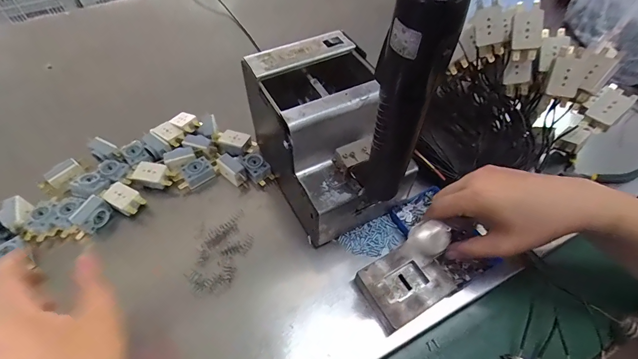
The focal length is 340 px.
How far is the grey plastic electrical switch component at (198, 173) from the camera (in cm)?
43.4
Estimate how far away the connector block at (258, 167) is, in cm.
43.6
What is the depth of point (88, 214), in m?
0.380
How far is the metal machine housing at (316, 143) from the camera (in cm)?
38.3
